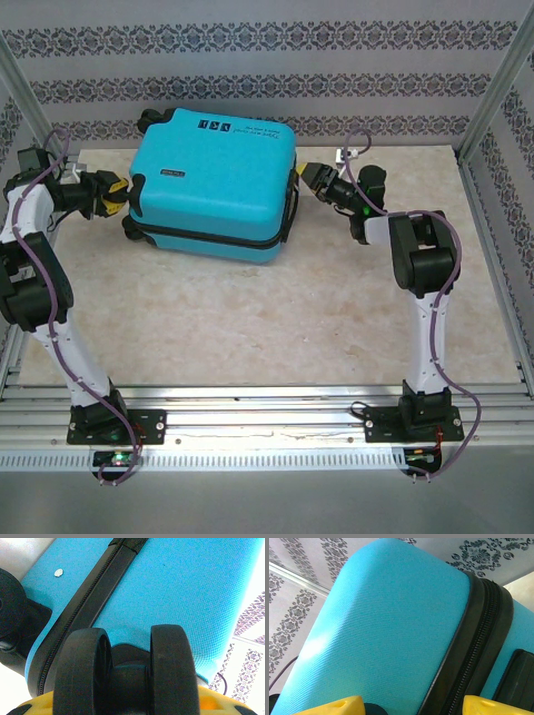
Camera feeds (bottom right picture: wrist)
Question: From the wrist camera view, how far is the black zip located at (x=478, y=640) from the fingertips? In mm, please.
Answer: 59 mm

